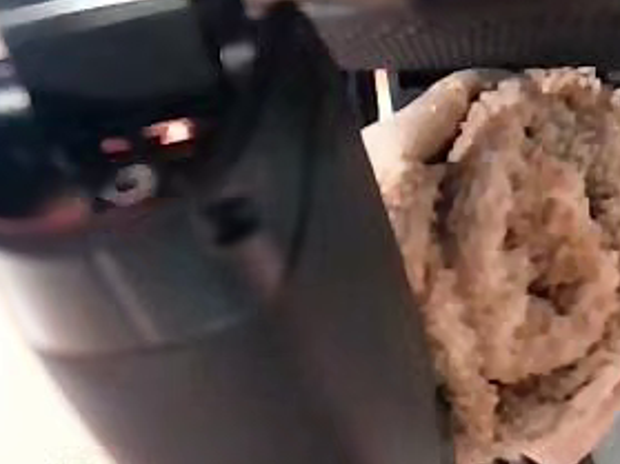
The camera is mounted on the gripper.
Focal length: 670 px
Out of the point at x=354, y=274 and the point at x=461, y=460, the one further from the camera is the point at x=461, y=460.
Going straight from the point at x=461, y=460 to the point at x=605, y=389 covers 2.2 cm.
In camera coordinates, the point at x=178, y=387 has a depth of 6.4 cm.
In this image, the depth of the point at x=605, y=389 is roughly 8.4 cm.
